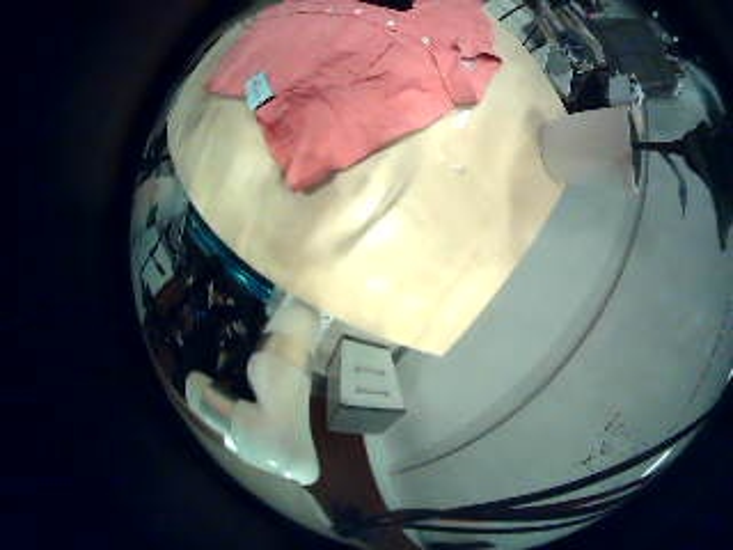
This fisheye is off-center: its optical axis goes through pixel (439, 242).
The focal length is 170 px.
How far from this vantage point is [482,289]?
0.387 meters

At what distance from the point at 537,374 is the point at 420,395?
0.723m

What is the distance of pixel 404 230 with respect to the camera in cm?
28.2

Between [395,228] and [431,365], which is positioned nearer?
[395,228]

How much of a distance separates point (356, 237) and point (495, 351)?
815mm

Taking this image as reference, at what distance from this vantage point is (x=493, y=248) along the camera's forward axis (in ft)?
1.198

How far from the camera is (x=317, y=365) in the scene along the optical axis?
1050 mm

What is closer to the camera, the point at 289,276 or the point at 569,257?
the point at 289,276

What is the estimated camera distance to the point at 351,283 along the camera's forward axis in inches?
10.67

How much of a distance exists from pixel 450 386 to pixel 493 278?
789 millimetres

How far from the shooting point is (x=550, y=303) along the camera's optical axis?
0.665 m

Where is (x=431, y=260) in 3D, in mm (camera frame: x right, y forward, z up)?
(-15, 316, -33)

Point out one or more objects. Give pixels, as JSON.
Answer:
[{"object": "shirt", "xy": [356, 88]}]

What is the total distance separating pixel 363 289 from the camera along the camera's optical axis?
0.927 feet

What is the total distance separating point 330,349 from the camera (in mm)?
1066

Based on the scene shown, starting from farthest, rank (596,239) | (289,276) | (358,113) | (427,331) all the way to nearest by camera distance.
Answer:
(596,239) → (427,331) → (289,276) → (358,113)

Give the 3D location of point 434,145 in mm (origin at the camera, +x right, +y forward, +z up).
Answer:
(-9, 260, 159)

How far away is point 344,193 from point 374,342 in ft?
4.308
